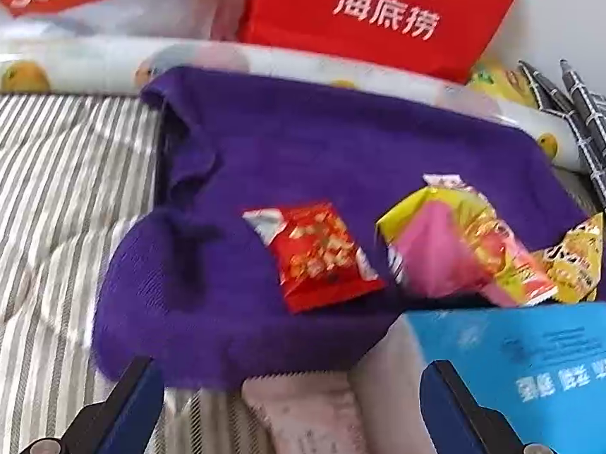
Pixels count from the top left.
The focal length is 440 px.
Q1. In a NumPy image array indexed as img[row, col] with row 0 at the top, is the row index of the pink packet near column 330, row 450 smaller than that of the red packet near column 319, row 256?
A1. no

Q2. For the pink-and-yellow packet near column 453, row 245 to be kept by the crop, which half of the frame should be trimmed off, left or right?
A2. left

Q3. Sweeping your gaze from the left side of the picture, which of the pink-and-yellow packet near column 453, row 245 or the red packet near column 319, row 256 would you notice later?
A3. the pink-and-yellow packet

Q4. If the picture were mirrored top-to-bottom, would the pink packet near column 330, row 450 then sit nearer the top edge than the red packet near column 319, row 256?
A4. yes

